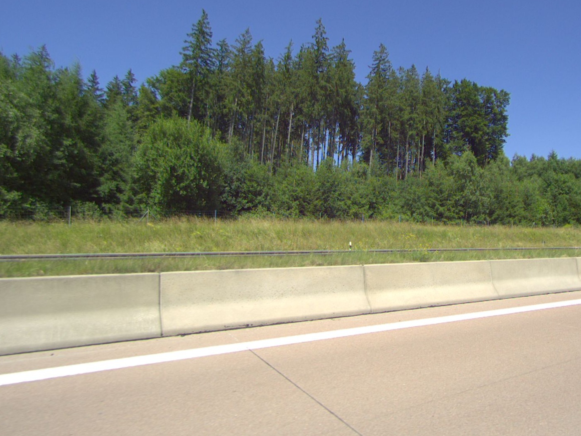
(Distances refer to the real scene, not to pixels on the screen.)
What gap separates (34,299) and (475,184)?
2219 inches

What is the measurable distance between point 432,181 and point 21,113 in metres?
46.0

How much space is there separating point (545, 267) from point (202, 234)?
2338 cm

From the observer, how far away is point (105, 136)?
121ft

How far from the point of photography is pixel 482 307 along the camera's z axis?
7.20 metres

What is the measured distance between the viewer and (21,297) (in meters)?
5.09

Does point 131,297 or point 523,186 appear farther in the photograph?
point 523,186

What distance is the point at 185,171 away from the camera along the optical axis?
36057 millimetres

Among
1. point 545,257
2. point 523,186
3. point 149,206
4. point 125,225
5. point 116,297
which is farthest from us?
point 523,186

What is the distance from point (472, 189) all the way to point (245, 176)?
32581 mm

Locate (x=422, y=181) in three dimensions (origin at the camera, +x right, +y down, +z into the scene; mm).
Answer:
(18315, -4827, 55655)

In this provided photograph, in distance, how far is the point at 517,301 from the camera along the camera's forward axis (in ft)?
26.0

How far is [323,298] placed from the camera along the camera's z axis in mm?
6802

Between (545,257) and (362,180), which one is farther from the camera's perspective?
(362,180)

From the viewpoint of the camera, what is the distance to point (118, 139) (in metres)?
38.3

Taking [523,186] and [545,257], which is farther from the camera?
[523,186]

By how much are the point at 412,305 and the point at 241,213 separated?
32456 mm

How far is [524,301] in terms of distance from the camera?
7736 mm

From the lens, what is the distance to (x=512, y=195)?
194 ft

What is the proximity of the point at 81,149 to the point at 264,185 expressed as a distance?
16.1 meters

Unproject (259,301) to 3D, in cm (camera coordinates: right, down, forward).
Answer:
(-47, 124, 638)

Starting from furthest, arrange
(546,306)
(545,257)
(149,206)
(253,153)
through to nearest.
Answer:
1. (253,153)
2. (149,206)
3. (545,257)
4. (546,306)

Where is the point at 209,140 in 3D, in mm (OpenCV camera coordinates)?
(-7079, -6541, 36748)
